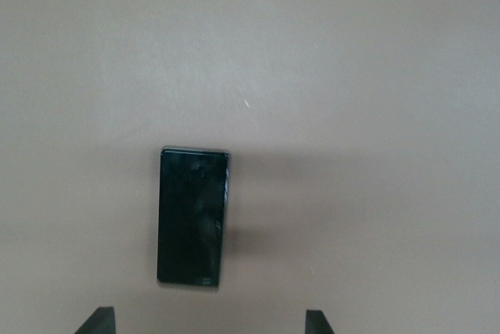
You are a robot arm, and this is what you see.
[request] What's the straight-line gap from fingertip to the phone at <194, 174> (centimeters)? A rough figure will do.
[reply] 19
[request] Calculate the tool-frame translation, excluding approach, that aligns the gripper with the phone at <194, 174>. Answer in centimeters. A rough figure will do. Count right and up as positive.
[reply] [-3, 6]
